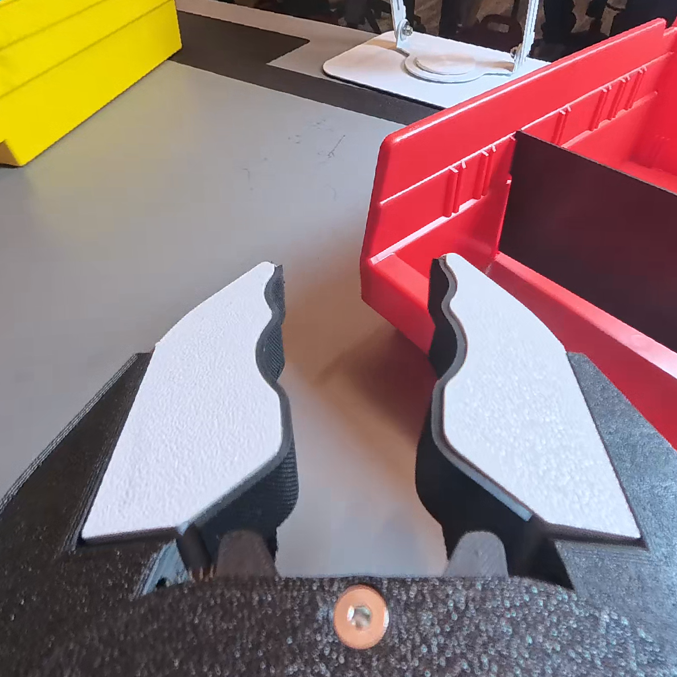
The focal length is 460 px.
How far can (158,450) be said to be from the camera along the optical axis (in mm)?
76

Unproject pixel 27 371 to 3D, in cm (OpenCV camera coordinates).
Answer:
(-15.2, 1.4, 23.6)

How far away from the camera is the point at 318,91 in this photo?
43.2cm

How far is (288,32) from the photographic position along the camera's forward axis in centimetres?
53.9

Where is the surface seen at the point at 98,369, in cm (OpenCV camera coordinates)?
(-11.8, 1.3, 23.6)

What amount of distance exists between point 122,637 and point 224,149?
374mm

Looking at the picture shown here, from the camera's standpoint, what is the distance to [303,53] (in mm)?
498

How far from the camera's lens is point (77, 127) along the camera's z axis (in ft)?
1.292

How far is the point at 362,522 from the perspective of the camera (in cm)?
18.6

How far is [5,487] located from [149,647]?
0.191 meters

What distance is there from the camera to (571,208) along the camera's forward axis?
0.705 ft

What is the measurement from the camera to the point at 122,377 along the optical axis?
0.090m

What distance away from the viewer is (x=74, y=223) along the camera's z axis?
31.0cm

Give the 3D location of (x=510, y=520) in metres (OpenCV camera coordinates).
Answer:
(0.024, 0.025, 0.065)
